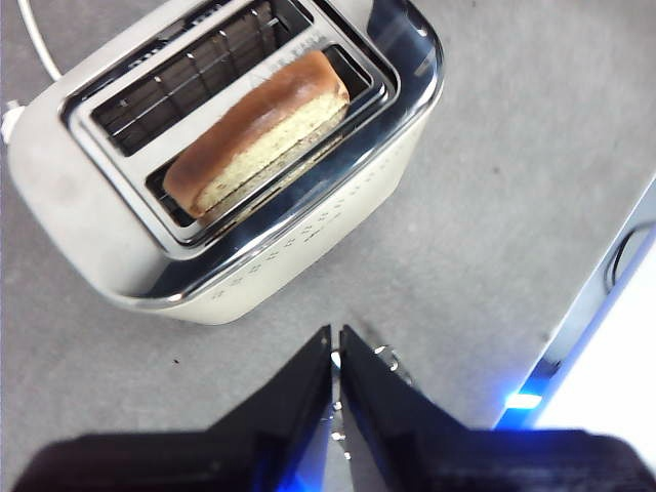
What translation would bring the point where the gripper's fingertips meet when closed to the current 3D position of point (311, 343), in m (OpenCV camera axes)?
(-0.006, -0.002, -0.016)

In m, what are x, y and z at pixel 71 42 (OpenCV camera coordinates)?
(-0.265, -0.204, 0.467)

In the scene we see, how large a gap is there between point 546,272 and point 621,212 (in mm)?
100

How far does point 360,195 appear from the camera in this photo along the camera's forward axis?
0.321 meters

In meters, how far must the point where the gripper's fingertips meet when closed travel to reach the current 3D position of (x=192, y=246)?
0.140

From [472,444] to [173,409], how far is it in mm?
395

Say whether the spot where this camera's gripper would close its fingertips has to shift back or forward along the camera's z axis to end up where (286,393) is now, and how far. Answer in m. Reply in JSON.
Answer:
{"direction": "back", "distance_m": 0.042}

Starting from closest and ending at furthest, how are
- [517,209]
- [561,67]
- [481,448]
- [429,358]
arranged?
[481,448] < [429,358] < [517,209] < [561,67]

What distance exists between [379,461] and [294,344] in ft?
1.141

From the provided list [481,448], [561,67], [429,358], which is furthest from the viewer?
[561,67]

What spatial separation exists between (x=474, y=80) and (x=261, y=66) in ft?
0.933

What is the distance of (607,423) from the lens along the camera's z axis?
419 mm

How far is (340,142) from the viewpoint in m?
0.263

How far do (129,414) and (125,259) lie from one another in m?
0.213

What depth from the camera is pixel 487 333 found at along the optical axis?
1.400ft

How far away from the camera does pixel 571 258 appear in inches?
17.53

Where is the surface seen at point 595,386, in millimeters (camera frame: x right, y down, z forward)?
(236, 128, 427)

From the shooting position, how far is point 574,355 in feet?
1.419

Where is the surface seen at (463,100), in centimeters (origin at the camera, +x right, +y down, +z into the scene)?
(13.0, -14.8, 47.4)

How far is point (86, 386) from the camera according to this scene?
400mm

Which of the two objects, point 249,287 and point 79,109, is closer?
point 79,109

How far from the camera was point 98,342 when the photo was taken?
0.408 m

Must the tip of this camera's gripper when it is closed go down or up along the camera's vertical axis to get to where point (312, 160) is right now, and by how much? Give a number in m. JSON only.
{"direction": "up", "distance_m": 0.075}

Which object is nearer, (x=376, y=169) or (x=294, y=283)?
(x=376, y=169)

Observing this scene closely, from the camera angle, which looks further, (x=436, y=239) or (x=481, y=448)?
(x=436, y=239)

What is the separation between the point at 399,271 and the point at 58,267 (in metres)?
0.309

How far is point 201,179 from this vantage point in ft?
0.777
